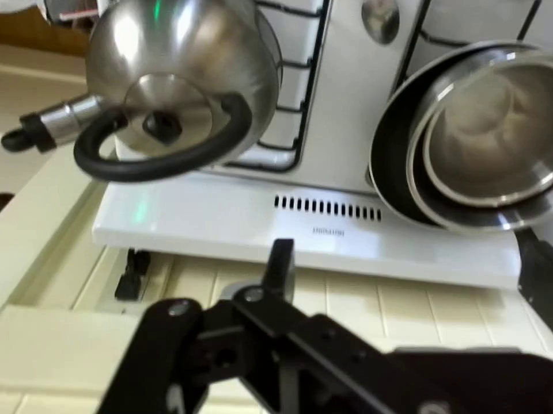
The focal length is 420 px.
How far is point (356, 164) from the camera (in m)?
0.607
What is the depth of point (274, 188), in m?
0.617
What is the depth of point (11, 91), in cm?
120.2
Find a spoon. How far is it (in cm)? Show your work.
Location: (380, 19)
Opposite edges: (362, 22), (399, 22)
Size in the image = 399 - 362 = 37 px
Actual size ~ 4.1 cm
Distance from the camera = focal length * actual size / size in the image = 420 * 4.1 / 37 = 46.5 cm
